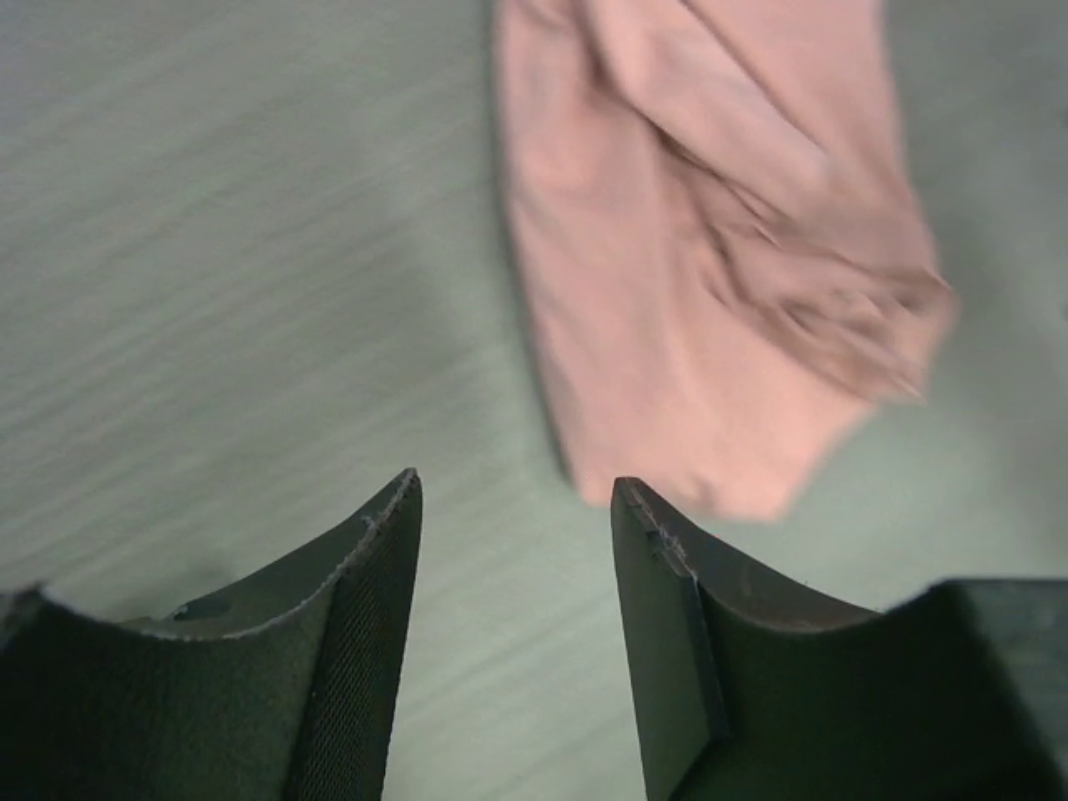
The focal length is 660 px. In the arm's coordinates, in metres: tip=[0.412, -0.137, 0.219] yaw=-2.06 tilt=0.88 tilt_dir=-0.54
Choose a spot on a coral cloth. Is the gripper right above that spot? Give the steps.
Coral cloth: at (725, 249)
Where the gripper would land: (502, 437)
Gap right in the picture: about 0.107 m
Gap up in the picture: about 0.092 m
Picture right, in the arm's axes = (cos(yaw), sin(yaw)) = (cos(-2.06), sin(-2.06)) = (-0.470, -0.883)
Picture up, in the arm's axes = (-sin(yaw), cos(yaw)) = (0.883, -0.470)
Move = gap right * picture right + gap up * picture up = 0.107 * (-0.470, -0.883) + 0.092 * (0.883, -0.470) = (0.031, -0.138) m
Target = tip + move = (0.412, -0.137) + (0.031, -0.138) = (0.443, -0.275) m
Distance to move = sqrt(0.031^2 + (-0.138)^2) = 0.141 m
Lined up (within 0.02 m)? 0.141 >= 0.02, so no
